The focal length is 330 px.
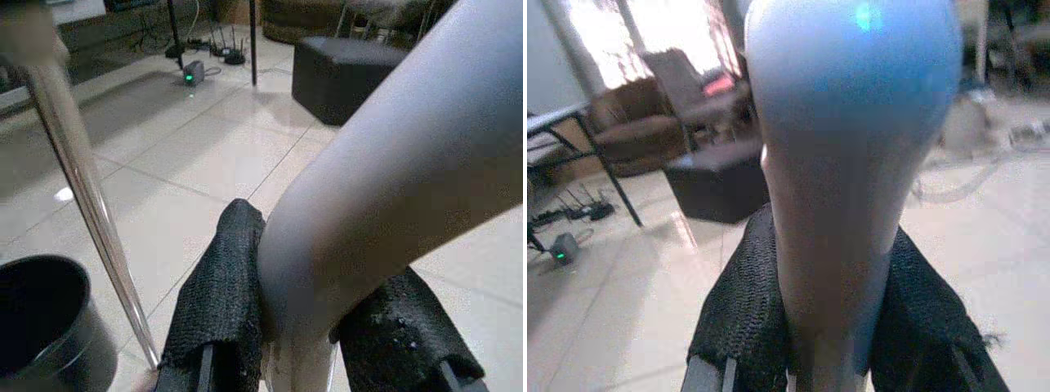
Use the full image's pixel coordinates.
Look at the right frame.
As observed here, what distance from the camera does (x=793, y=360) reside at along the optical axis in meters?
0.064

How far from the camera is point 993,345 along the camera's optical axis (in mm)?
795

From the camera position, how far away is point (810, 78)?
0.052 metres

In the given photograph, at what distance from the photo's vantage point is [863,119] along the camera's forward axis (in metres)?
0.053

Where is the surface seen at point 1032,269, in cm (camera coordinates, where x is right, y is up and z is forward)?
(67.4, -19.7, 92.3)

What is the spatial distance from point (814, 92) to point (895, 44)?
0.014 meters

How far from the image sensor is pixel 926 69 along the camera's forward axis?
5.0cm

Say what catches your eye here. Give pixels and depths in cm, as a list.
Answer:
- broom handle (850, 156): 5.6 cm

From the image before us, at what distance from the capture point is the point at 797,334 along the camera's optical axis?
6.2 cm

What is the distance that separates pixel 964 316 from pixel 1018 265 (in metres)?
1.087

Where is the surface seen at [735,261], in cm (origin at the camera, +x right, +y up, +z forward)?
(-1.2, -1.3, 7.1)

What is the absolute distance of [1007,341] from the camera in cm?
79.7

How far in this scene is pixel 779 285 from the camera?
0.199 ft
